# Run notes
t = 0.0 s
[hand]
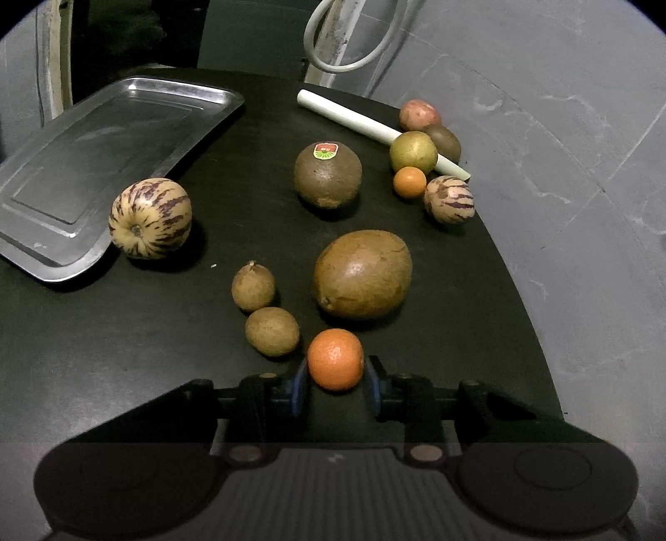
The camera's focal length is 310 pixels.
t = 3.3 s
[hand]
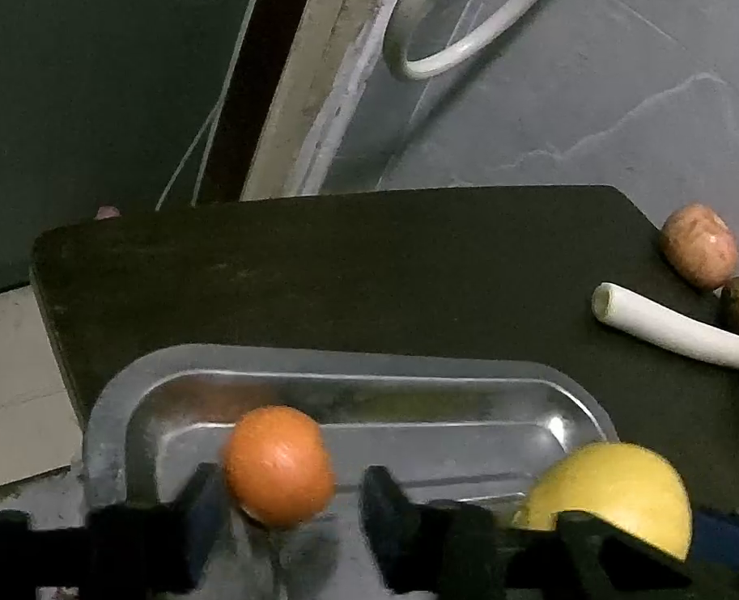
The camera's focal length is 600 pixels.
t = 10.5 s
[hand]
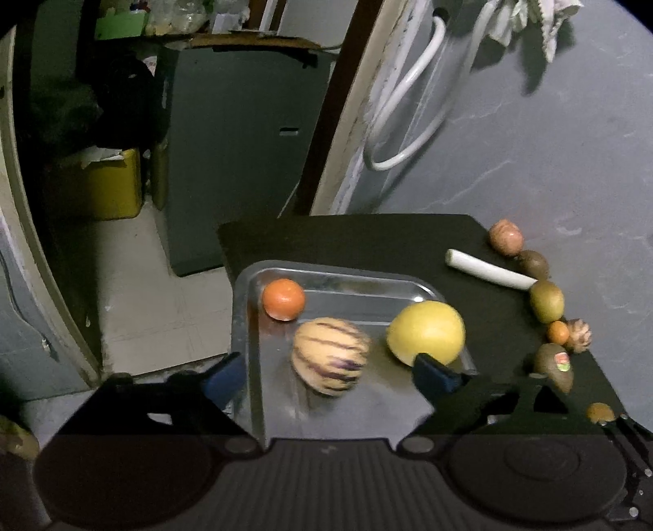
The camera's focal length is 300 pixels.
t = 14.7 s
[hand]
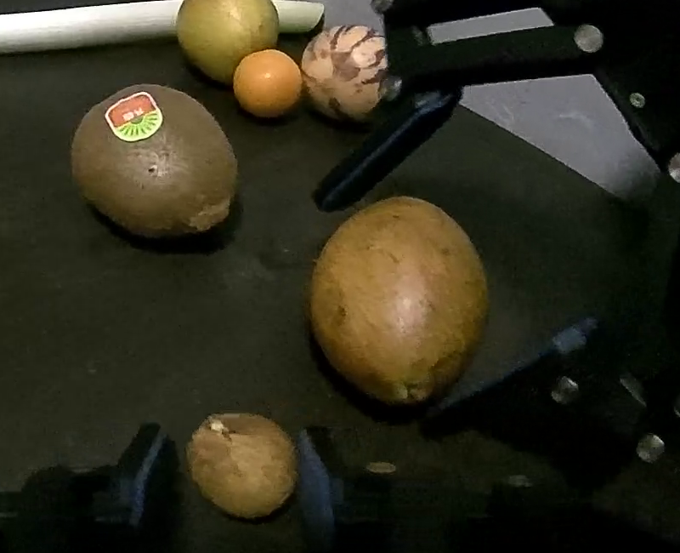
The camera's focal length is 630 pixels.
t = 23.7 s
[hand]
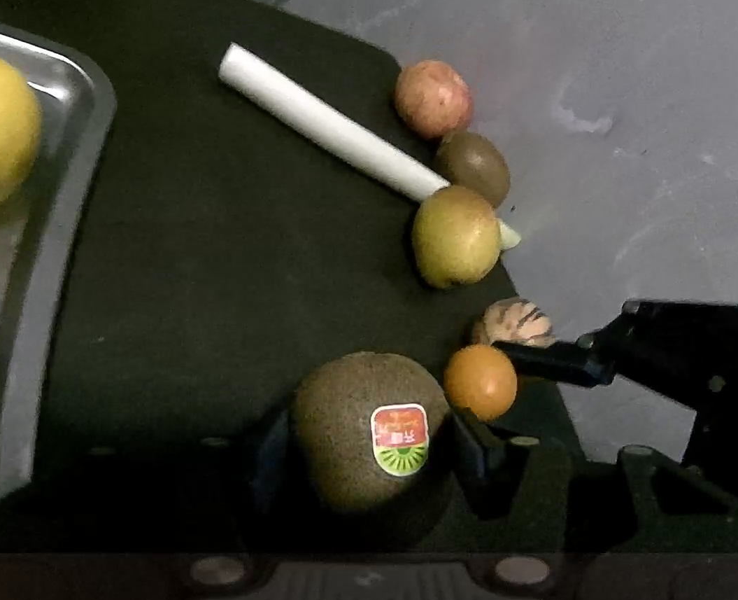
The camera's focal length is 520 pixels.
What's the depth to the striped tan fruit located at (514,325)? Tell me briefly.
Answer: Roughly 28.4 centimetres from the viewpoint.
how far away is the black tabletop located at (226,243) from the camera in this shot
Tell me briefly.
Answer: About 23.3 centimetres from the camera.
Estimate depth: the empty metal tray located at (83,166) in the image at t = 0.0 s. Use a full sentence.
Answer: The empty metal tray located at (83,166) in the image at t = 0.0 s sits about 19.9 centimetres away.
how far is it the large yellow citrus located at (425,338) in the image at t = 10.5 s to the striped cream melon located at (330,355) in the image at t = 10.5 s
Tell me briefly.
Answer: Roughly 8.3 centimetres in a straight line.
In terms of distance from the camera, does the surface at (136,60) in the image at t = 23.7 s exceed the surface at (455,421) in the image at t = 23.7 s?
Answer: yes
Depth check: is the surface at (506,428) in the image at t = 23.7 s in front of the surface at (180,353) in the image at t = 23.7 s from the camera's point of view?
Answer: no
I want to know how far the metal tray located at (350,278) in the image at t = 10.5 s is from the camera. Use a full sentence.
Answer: The metal tray located at (350,278) in the image at t = 10.5 s sits about 28.8 centimetres away.
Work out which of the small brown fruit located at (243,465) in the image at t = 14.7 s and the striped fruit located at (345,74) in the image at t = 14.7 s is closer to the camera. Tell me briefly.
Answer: The nearer one is the small brown fruit.
